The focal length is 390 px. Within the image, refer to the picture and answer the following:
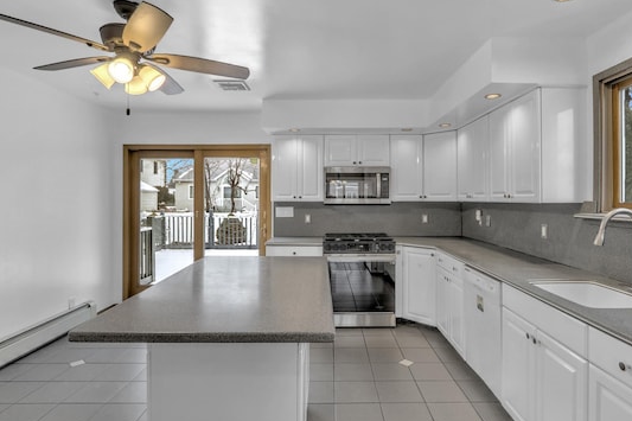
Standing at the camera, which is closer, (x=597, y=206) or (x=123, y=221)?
(x=597, y=206)

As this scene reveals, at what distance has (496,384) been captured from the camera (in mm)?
2495

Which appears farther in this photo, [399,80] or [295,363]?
[399,80]

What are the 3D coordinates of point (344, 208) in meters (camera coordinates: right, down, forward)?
(0.37, -0.03, 4.94)

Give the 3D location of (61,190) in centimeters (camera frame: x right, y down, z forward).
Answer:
(-259, -21, 420)

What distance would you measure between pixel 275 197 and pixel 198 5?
106 inches

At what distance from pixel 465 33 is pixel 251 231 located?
11.8 feet

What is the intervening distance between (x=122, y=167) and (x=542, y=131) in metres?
4.79

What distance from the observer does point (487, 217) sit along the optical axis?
4.13 meters

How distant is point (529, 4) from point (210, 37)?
6.50ft

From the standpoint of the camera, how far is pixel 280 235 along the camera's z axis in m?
5.07

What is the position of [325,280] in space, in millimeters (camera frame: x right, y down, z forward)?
(60, 406, 2318)

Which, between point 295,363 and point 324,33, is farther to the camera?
point 324,33

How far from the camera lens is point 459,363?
3.29m

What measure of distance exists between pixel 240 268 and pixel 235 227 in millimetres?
2655

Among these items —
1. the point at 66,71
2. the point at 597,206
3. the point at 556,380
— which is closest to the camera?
the point at 556,380

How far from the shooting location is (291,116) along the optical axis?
4.34 metres

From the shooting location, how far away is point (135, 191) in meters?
5.33

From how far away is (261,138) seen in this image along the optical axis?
16.6 feet

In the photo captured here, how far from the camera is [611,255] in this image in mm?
2321

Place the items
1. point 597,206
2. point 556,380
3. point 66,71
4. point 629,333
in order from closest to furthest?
point 629,333
point 556,380
point 597,206
point 66,71

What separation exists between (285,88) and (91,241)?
2.88 metres

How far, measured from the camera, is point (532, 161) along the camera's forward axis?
2.70m
